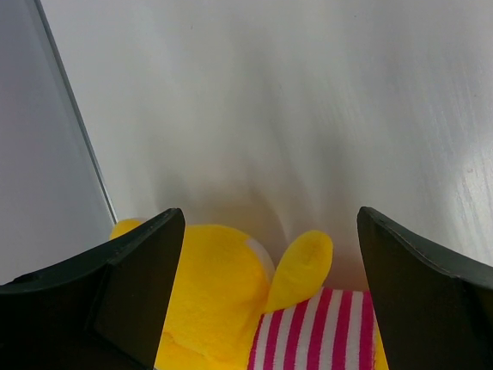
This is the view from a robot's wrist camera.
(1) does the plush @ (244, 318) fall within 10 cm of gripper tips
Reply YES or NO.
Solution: YES
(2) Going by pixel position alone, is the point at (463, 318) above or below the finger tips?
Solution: below
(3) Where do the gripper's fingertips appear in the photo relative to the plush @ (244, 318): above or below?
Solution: above
